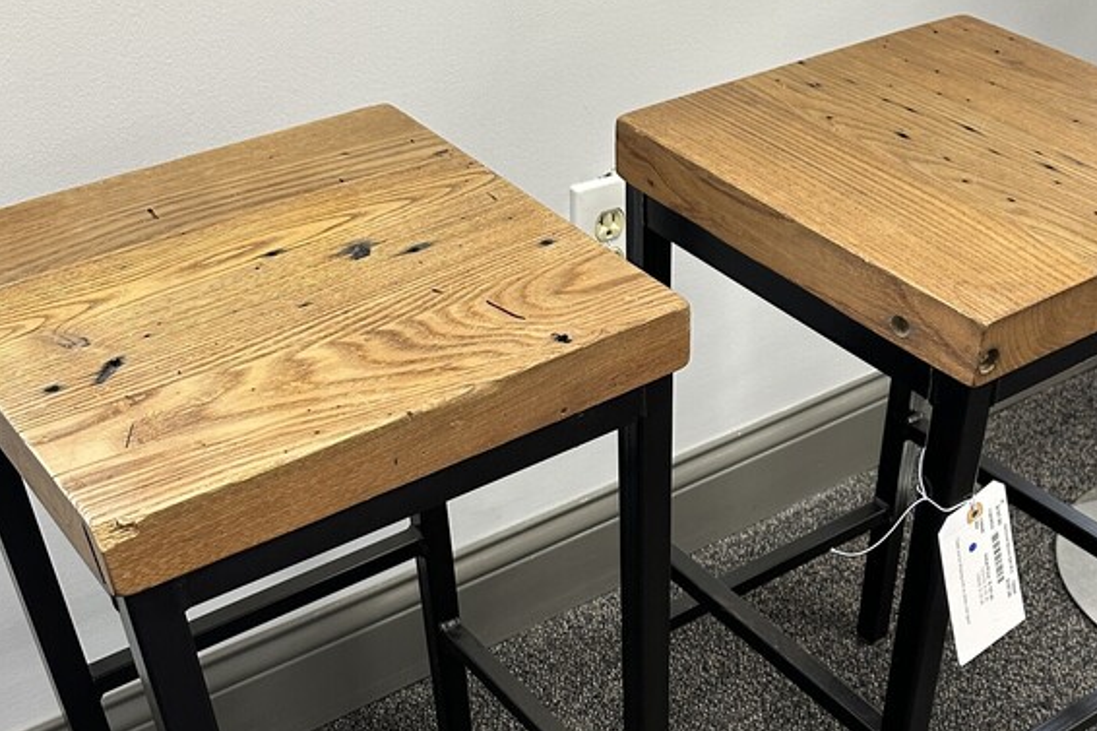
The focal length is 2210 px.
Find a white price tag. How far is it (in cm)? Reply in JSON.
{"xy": [981, 572], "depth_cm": 142.6}
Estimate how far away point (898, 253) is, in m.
1.348
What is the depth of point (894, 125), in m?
1.493
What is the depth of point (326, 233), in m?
1.361
